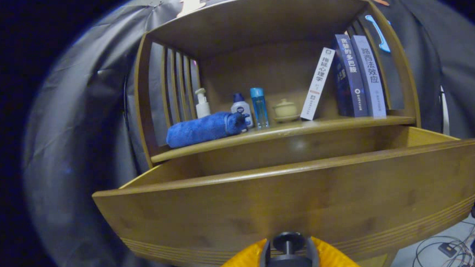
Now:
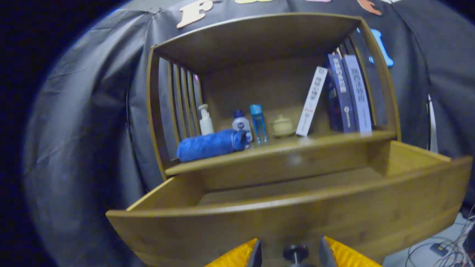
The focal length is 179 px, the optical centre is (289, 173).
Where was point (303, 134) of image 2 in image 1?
[308, 118]
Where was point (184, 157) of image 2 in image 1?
[173, 143]
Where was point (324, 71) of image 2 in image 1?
[332, 52]
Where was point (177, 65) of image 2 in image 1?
[173, 50]
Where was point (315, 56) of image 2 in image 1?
[321, 40]
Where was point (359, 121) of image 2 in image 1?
[372, 104]
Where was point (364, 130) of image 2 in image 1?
[377, 113]
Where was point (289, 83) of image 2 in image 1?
[294, 67]
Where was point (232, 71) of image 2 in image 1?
[232, 55]
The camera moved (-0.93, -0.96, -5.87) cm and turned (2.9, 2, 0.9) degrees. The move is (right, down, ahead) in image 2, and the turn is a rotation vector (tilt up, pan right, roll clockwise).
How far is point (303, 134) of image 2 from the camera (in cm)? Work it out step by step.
Same point in image 1: (308, 118)
Lens distortion: too large to triangulate
Depth by eye ≈ 50.8 cm
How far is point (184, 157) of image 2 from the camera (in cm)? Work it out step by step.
Same point in image 1: (173, 143)
Lens distortion: too large to triangulate
Depth by eye ≈ 37.9 cm
